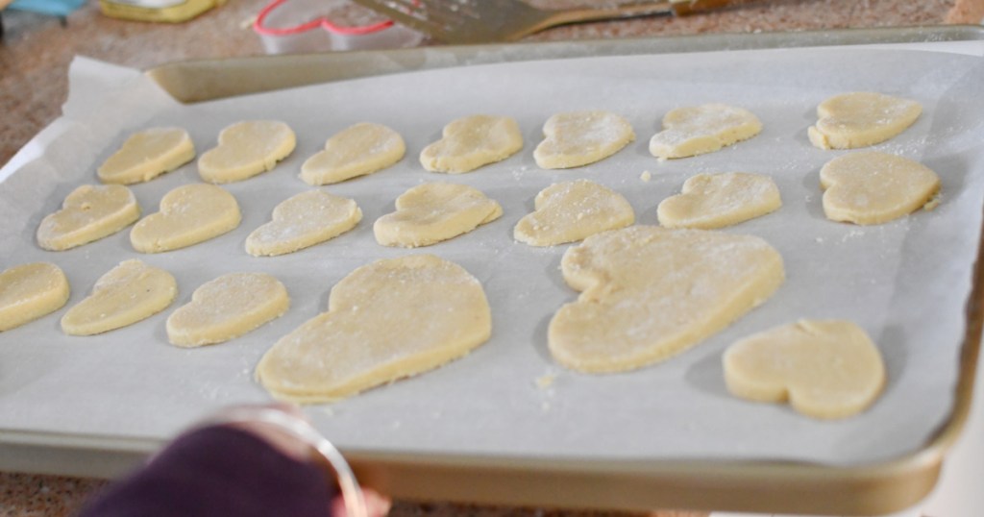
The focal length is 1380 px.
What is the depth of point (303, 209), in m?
0.589
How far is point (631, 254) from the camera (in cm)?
50.8
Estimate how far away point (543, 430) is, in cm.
44.2
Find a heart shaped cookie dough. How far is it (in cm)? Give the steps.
Position in the image: (655, 293)
Edge pixels: (547, 331), (779, 256)
Size in the image = √((779 − 547)² + (331 − 256)²) = 244 px
Actual size ≈ 8.6 cm
Depth = focal length × actual size ÷ size in the image = 1380 × 8.6 ÷ 244 = 48.6 cm
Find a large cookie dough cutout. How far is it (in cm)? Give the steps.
Position in the image: (380, 330)
Edge pixels: (259, 381), (480, 286)
Size in the image = √((480 − 259)² + (381 − 286)²) = 241 px
Actual size ≈ 8.6 cm
Depth = focal length × actual size ÷ size in the image = 1380 × 8.6 ÷ 241 = 49.2 cm
